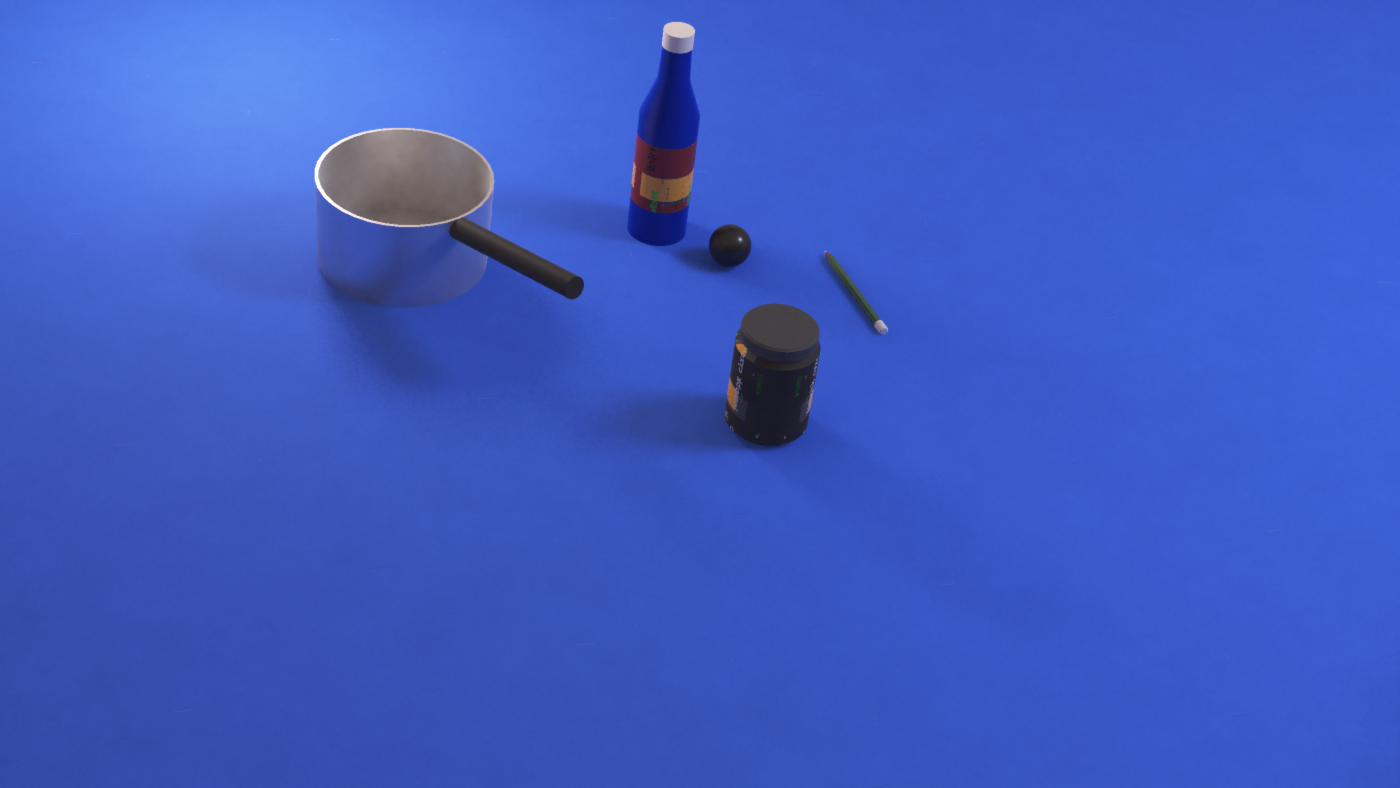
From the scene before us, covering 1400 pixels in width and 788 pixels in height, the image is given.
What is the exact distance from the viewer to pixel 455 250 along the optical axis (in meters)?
2.176

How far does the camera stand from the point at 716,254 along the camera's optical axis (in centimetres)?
228.3

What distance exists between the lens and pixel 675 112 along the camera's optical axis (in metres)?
2.229

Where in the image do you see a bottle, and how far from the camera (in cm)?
(666, 145), 224.5 cm

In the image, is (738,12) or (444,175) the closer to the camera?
(444,175)

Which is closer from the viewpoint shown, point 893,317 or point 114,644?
point 114,644

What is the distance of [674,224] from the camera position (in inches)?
90.89

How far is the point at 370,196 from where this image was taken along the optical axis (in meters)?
2.297

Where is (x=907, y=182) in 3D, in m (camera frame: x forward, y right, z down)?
(2.461, 0.221, -0.226)

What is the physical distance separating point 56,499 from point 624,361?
53.6cm

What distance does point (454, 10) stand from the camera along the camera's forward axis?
2.644 meters

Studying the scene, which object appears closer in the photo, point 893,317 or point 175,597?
point 175,597

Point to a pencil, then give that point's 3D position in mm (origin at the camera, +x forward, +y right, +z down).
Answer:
(856, 294), at (2277, 154, -98)

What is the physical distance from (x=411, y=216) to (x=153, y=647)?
2.083ft

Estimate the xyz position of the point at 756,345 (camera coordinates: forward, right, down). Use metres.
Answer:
(2.026, 0.050, -0.043)

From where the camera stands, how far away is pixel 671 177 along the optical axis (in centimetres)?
226.9

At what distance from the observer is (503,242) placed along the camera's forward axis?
2.110 m

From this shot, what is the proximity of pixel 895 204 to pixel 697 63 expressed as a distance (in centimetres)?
32.8

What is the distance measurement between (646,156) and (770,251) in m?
0.168
